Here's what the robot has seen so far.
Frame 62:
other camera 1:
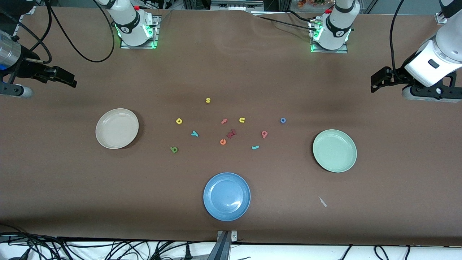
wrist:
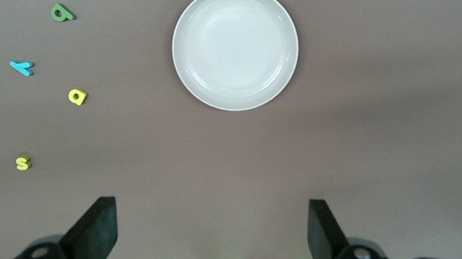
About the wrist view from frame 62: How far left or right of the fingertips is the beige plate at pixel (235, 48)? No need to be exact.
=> 12mm right
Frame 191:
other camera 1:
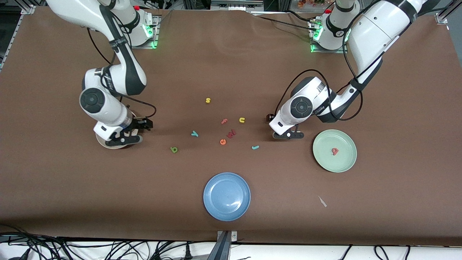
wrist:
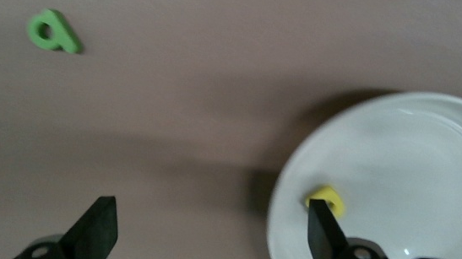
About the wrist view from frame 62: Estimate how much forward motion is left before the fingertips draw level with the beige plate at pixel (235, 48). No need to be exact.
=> 380mm
